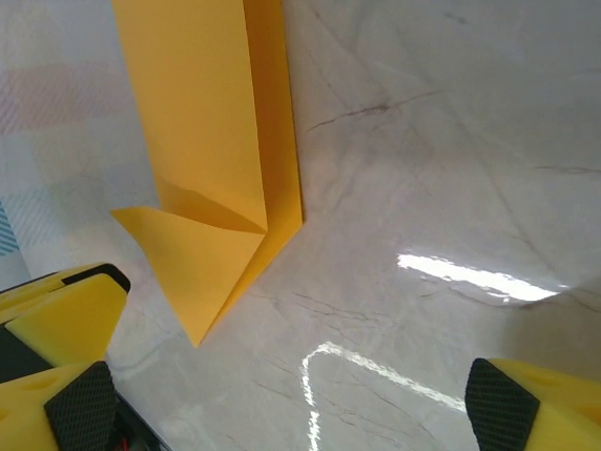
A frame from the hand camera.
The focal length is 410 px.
Farther one, the point at 270,289 or the point at 540,115?
the point at 270,289
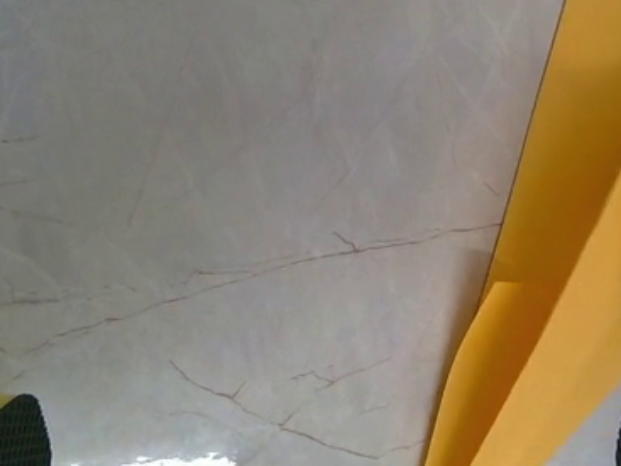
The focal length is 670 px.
Farther one, the point at 2,116 or the point at 347,134?
the point at 347,134
